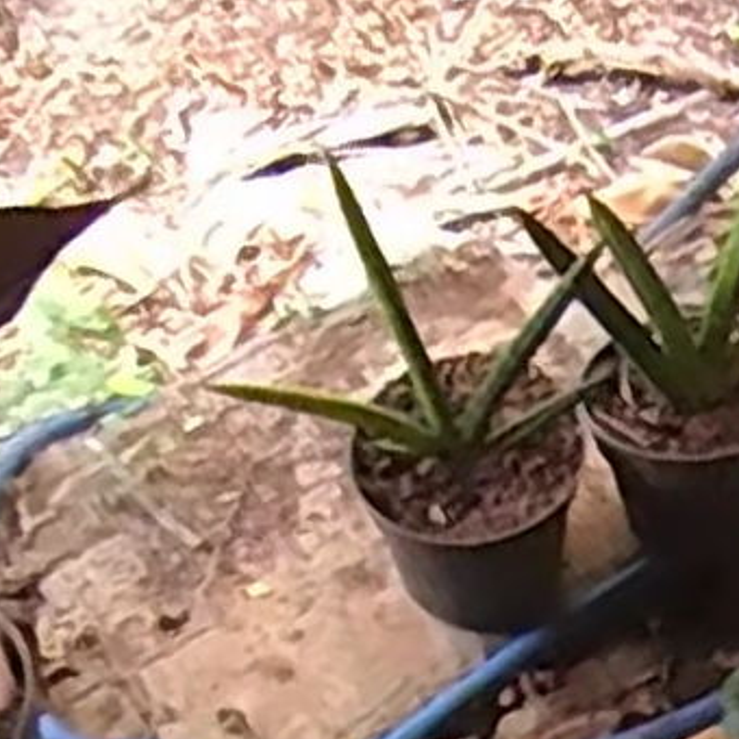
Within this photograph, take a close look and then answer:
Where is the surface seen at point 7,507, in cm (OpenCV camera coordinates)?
(-22.6, 8.7, 103.1)

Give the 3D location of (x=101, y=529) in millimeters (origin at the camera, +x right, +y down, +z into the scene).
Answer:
(-165, 99, 1011)

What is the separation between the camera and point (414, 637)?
2.928ft

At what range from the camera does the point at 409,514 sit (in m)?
0.849

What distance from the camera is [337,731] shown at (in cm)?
85.8

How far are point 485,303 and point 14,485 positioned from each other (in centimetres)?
33.8

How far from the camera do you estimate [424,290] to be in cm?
112.8

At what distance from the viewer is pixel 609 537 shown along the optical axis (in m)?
0.923

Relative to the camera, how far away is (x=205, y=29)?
2.056 m

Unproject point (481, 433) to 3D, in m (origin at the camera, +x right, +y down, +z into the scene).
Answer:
(0.061, 0.035, 0.857)

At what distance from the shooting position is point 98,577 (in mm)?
984

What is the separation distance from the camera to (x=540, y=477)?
0.839 metres

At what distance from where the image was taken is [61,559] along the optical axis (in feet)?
3.283

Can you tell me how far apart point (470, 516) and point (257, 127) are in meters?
1.150
